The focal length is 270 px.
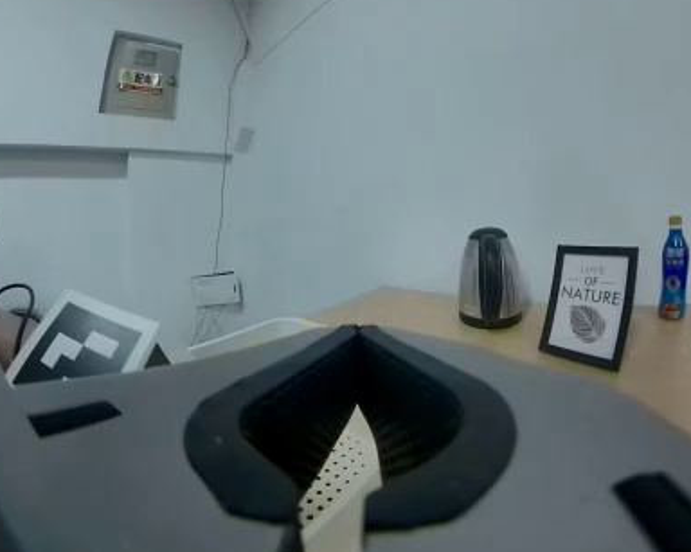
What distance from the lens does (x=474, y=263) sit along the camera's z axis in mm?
594

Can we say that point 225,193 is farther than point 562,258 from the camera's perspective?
Yes

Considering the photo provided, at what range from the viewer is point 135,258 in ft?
4.693

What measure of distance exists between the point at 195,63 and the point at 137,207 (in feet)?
3.288

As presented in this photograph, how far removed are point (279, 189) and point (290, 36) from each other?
0.886m

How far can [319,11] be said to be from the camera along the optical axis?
92.2cm

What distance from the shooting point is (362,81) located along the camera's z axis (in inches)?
34.52

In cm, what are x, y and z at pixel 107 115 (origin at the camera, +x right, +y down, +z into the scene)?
(-137.6, -79.6, 107.0)

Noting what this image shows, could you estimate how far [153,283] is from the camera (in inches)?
60.26

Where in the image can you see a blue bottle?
(673, 270)

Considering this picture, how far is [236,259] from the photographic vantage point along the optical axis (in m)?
1.879

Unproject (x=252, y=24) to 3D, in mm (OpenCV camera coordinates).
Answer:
(-705, -1740, 1347)

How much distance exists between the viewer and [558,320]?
17.29 inches

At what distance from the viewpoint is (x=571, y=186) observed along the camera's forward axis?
1.746 feet

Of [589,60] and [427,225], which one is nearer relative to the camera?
[589,60]

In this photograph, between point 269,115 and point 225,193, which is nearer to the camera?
point 269,115

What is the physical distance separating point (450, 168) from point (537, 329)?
1.664 ft

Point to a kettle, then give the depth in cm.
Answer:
(488, 277), 53.8 cm

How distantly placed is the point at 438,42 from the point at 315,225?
91.8 centimetres
